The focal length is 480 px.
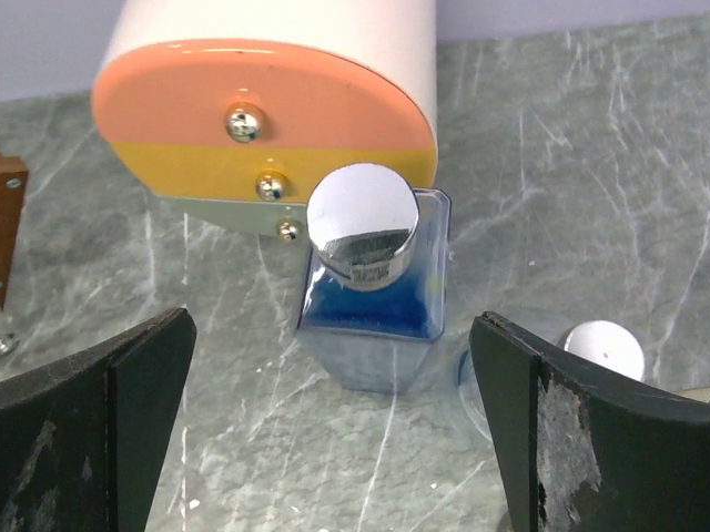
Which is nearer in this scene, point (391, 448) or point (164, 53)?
point (164, 53)

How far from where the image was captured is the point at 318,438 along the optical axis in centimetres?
41.6

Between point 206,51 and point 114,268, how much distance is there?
0.310 metres

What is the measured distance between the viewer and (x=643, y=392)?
0.084 meters

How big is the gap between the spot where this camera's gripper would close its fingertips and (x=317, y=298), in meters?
0.023

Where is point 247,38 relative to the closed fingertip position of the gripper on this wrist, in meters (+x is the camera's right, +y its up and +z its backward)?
(-0.046, 0.132, -0.089)

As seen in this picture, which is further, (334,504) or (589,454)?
(334,504)

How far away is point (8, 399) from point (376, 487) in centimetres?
36.8

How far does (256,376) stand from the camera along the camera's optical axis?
17.17 inches

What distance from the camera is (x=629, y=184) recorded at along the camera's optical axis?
47.7 centimetres

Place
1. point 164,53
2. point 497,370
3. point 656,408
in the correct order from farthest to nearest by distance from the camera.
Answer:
point 164,53 > point 497,370 > point 656,408

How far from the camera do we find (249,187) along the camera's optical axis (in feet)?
1.195

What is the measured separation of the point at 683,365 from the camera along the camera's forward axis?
41.9 cm

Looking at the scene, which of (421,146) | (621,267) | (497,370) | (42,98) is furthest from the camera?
(42,98)

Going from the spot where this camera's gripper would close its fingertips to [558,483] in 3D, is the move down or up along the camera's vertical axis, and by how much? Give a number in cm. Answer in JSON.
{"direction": "down", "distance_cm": 2.2}

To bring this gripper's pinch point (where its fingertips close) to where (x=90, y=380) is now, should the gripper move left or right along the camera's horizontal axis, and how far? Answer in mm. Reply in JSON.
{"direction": "left", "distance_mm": 44}

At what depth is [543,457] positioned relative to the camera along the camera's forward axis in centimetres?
9.6

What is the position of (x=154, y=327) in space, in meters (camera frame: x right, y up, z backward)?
(-0.053, -0.016, -0.126)

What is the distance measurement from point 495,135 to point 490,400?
1.393ft

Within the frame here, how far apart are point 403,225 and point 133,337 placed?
7.8 cm

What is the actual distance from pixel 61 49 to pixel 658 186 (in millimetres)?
633

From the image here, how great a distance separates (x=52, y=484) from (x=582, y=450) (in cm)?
8.9

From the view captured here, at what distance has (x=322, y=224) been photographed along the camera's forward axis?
140mm

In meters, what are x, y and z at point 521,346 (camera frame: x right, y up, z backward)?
(0.038, -0.018, -0.110)

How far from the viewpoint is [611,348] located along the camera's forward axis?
7.90 inches

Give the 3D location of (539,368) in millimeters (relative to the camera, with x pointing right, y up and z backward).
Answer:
(37, -21, -97)
